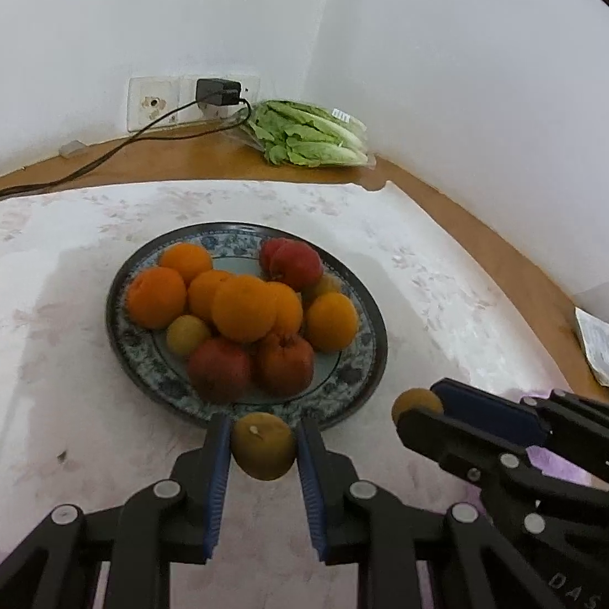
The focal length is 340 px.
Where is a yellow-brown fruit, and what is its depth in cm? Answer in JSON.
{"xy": [264, 445], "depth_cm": 10.8}
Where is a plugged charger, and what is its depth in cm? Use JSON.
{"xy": [217, 92], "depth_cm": 39.3}
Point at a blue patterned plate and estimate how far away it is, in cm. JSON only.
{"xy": [142, 348], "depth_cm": 17.8}
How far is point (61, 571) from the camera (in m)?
0.05
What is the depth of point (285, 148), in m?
0.42
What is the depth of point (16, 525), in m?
0.11
